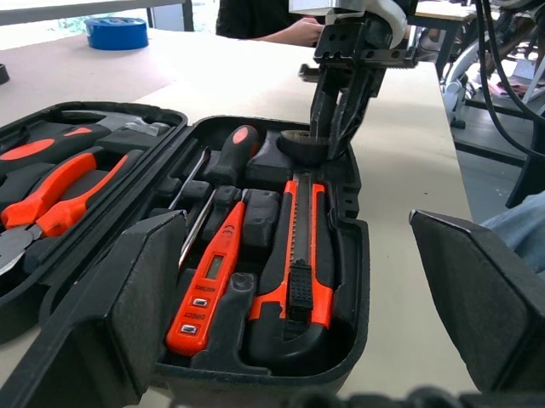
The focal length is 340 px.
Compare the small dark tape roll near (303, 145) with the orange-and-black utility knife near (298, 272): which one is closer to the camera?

The orange-and-black utility knife

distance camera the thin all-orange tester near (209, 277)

Roughly 6.5 inches

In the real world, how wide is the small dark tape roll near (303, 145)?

Roughly 1.7 inches

